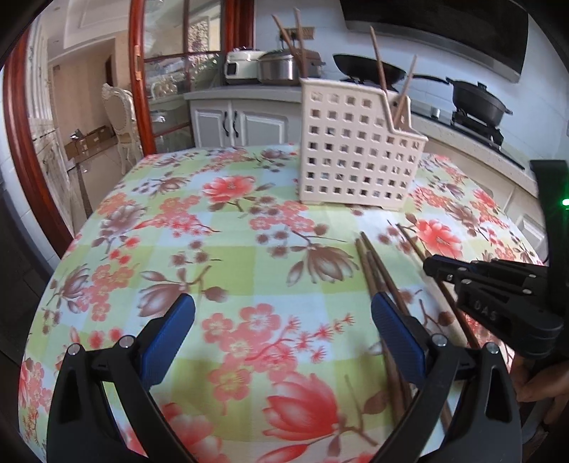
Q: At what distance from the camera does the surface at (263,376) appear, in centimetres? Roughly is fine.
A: 13 cm
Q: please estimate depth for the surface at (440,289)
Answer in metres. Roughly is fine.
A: 0.17 m
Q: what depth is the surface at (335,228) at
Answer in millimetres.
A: 238 mm
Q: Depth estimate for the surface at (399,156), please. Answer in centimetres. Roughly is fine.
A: 22 cm
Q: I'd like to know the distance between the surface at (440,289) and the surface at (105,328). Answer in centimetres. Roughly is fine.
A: 32 cm
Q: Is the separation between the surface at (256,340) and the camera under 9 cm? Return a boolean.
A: false
